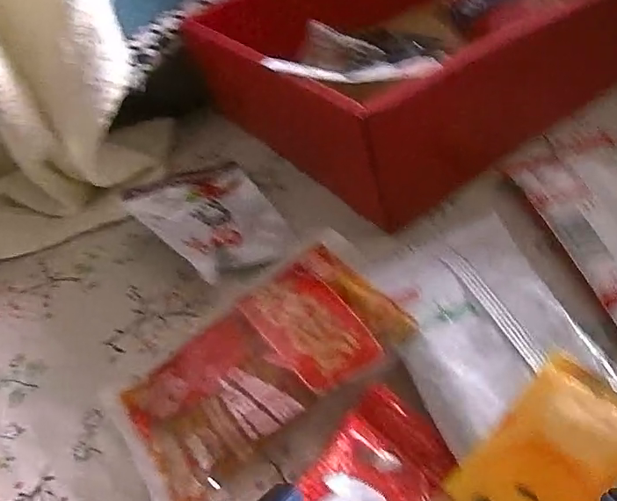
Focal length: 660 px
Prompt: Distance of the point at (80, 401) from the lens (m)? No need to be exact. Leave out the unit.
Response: 0.28

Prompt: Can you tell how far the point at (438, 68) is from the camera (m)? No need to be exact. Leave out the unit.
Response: 0.26

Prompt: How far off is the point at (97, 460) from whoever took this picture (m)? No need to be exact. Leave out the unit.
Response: 0.26

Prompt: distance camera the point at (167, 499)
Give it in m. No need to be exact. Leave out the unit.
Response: 0.22

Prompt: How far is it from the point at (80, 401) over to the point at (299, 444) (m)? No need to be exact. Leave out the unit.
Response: 0.11

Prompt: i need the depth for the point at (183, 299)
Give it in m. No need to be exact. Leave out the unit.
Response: 0.31

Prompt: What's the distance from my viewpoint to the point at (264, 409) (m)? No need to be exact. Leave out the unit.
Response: 0.23

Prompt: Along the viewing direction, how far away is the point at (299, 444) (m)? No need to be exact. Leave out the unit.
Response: 0.24

